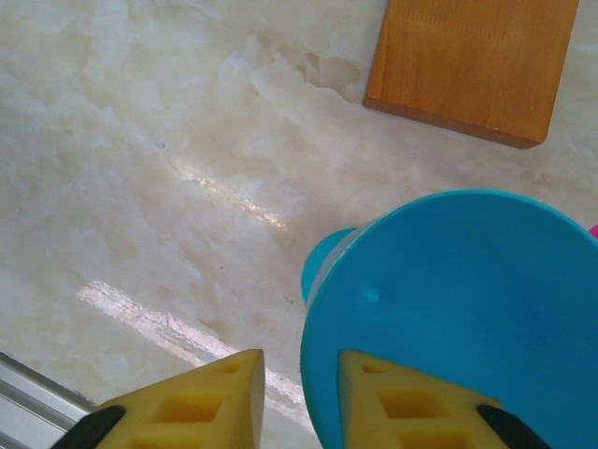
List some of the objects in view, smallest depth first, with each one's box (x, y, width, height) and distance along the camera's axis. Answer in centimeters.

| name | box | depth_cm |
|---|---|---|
| blue plastic cup | [301, 191, 297, 258] | 12.4 |
| brown wooden block | [363, 0, 215, 148] | 23.4 |

